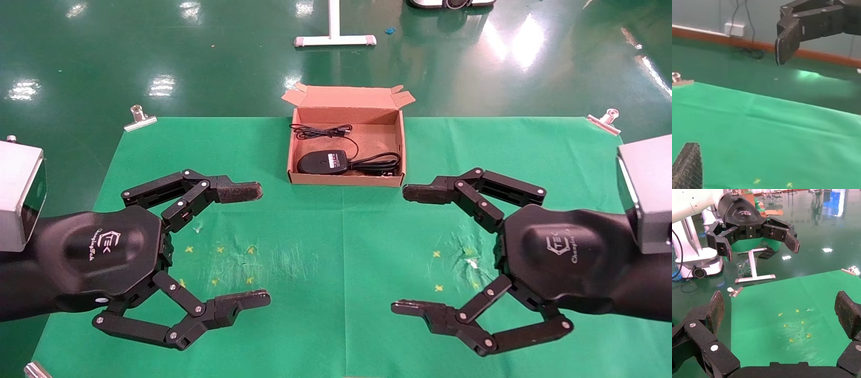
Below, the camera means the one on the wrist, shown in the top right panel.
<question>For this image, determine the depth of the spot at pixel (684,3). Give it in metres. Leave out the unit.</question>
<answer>3.177</answer>
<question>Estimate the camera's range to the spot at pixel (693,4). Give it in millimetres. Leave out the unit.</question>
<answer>3150</answer>
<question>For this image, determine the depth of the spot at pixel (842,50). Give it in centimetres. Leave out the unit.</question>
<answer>305.6</answer>
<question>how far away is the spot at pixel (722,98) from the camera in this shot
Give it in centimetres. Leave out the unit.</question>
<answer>93.2</answer>
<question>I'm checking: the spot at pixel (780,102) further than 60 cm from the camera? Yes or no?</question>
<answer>Yes</answer>
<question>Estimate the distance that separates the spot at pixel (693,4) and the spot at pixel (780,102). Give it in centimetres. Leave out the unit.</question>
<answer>245.2</answer>
